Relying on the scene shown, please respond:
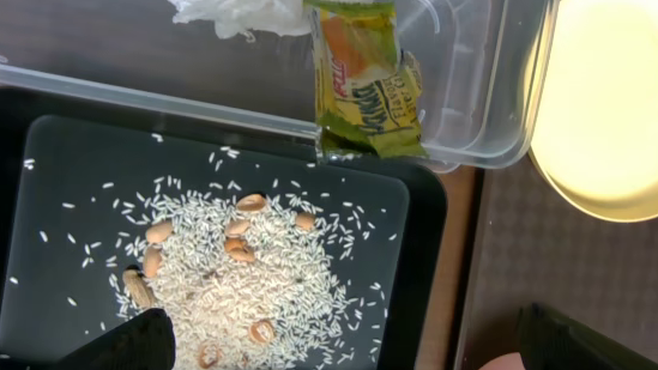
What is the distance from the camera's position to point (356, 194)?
272 mm

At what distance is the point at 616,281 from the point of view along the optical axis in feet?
1.02

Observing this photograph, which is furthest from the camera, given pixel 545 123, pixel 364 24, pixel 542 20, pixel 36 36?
pixel 545 123

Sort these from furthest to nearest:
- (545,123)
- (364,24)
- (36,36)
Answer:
(545,123) > (36,36) > (364,24)

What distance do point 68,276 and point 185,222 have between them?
0.258ft

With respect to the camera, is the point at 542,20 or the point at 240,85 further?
the point at 240,85

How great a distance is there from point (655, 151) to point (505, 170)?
13.5cm

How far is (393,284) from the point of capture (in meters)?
0.28

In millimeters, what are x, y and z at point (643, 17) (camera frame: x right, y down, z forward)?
(242, -130, 291)

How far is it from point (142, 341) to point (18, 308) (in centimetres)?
22.9

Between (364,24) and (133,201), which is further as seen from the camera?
(133,201)

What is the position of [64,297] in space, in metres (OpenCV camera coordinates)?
(-0.167, 0.071, 0.249)

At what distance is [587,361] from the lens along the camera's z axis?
6.9 cm

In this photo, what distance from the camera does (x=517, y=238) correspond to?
294 mm

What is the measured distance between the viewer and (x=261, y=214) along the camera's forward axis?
0.26 m

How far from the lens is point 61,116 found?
24.1 cm

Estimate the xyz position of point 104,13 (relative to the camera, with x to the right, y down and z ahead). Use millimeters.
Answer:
(-137, -105, 242)

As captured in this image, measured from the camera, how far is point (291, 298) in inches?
10.56

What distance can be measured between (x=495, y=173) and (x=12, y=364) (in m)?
0.35

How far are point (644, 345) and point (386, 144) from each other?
0.34 metres

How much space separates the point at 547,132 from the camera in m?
0.29

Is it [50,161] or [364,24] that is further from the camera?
[50,161]

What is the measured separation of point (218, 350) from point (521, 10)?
0.891 ft
